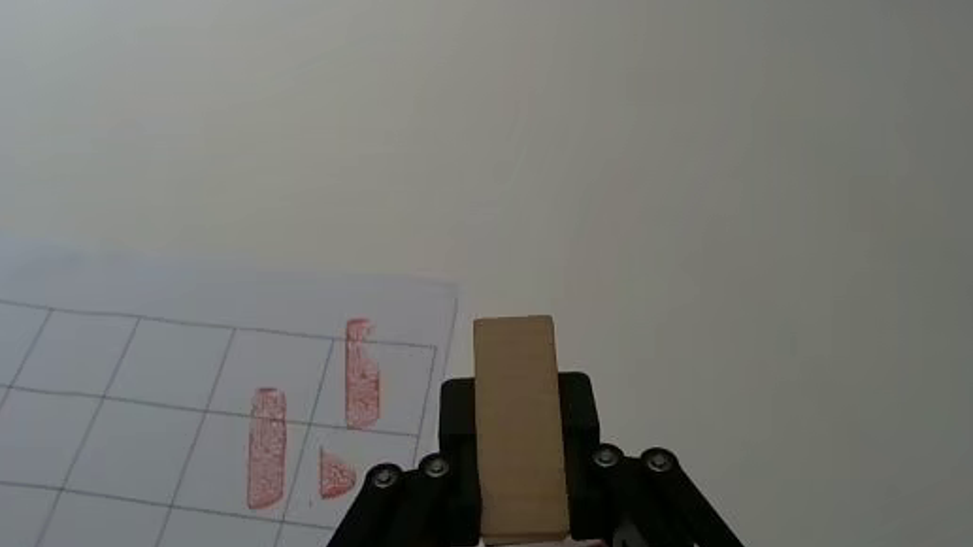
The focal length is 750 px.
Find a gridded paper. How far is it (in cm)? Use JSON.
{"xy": [140, 442], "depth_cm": 26.0}
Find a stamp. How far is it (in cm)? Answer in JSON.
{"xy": [268, 406], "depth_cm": 26.6}
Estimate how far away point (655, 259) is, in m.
0.29
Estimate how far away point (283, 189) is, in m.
0.32
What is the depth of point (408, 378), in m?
0.27
